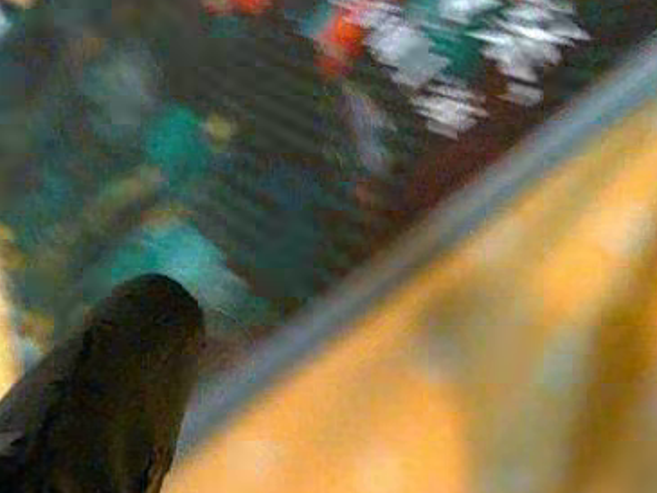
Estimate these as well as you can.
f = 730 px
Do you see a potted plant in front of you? No, there is no potted plant in view.
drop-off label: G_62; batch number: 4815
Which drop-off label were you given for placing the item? The drop-off label is G_62.
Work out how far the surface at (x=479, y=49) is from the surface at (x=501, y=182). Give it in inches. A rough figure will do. approx 1 inch
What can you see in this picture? A dark, rounded gripper finger is at the lower left, in front of a blurry orange surface with a greyish edge and a dark area scattered with teal, white and red patches.
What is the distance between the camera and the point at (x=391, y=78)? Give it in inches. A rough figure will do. Close to 6 inches.
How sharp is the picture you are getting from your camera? It is very blurry, with streaks that look like motion blur.
